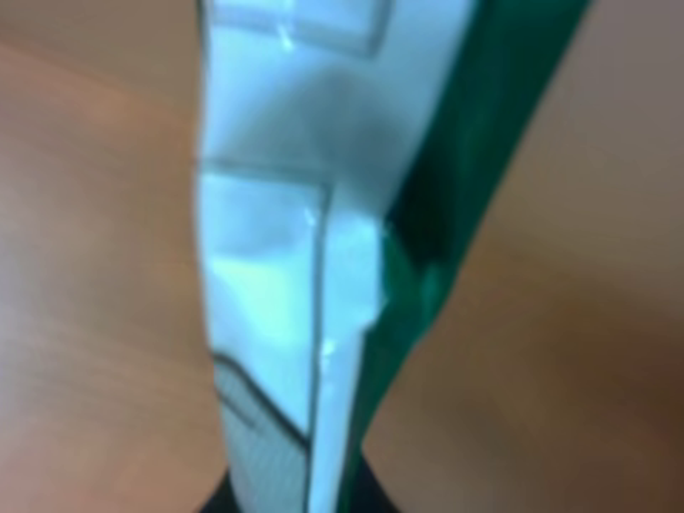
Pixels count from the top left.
Estimate the distance that separates pixel (656, 205) and pixel (121, 391). I need it in millimeters. A rough figure will do. Answer: roughly 450 mm
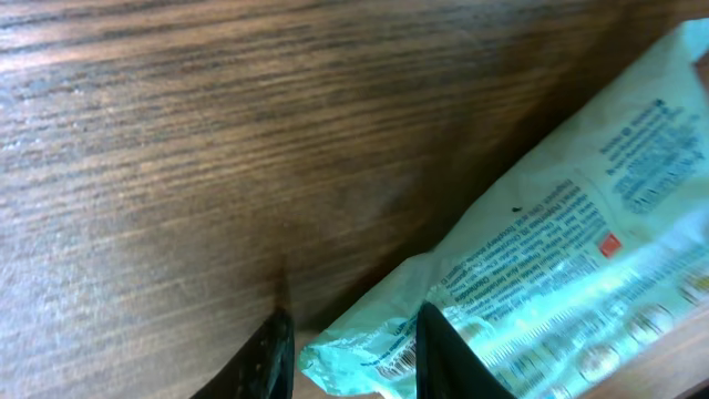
Estimate the distance that separates pixel (194, 87) and pixel (672, 214). I need it in millimeters. A rough figure will do. Answer: roughly 114 mm
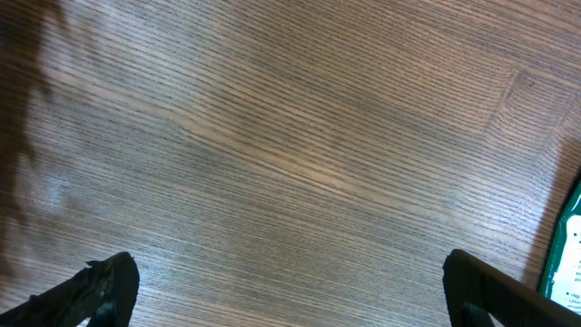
Estimate the distance that separates pixel (456, 236) and pixel (214, 232). I need it in millimeters. A rough figure will do. Answer: roughly 143 mm
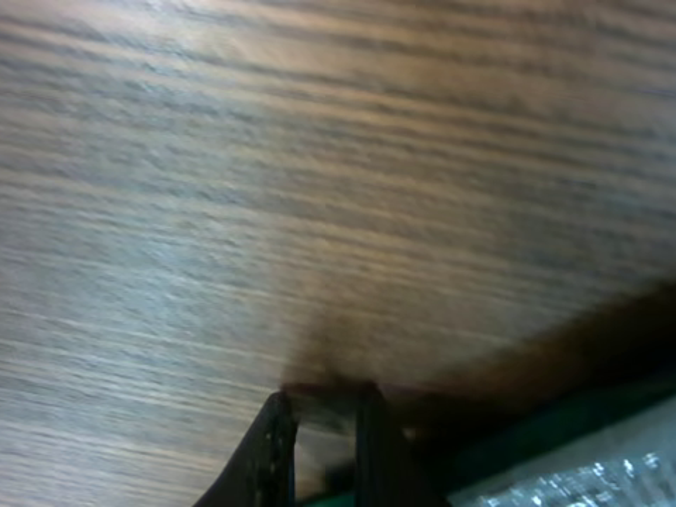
Estimate the distance that separates pixel (130, 23) and pixel (579, 455). I need it in millimeters. A rough figure will do. Answer: roughly 105 mm
